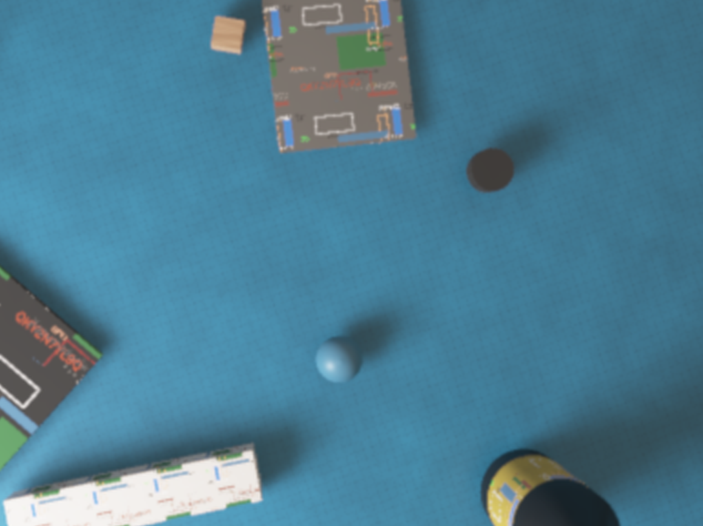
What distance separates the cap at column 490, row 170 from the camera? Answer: 1.104 metres
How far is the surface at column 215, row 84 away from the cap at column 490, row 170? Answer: 0.249 metres
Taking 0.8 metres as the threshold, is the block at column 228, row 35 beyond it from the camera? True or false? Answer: true
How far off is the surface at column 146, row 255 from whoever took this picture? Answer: 1.118 metres
